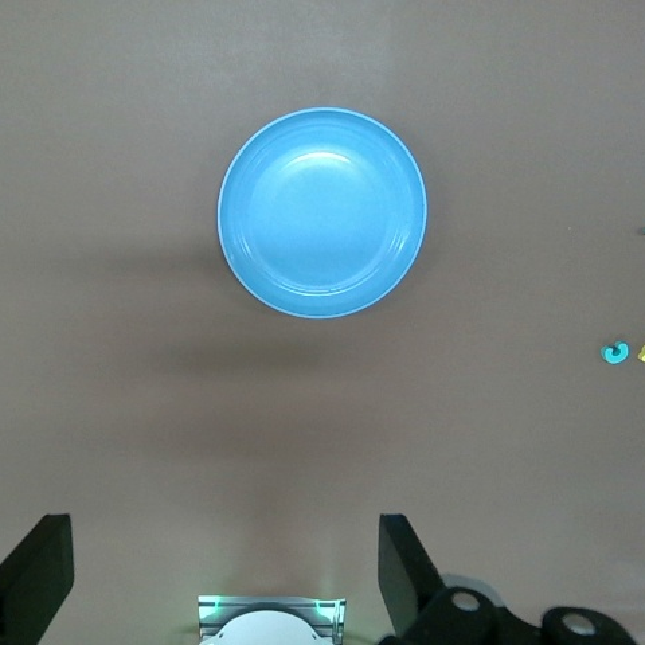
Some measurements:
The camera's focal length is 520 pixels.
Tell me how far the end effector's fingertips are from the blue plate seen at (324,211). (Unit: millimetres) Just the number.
392
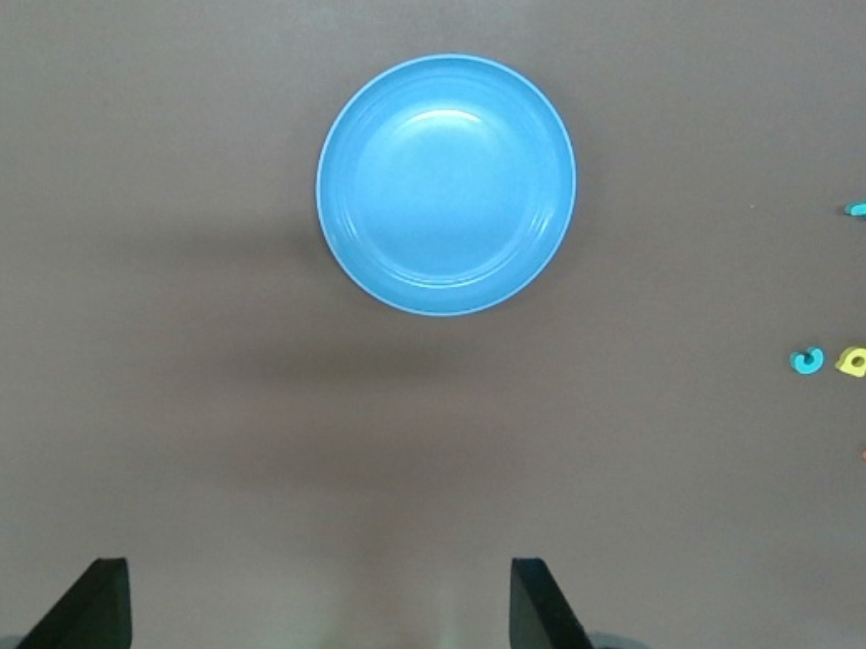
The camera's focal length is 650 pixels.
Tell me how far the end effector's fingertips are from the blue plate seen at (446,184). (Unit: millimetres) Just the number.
393
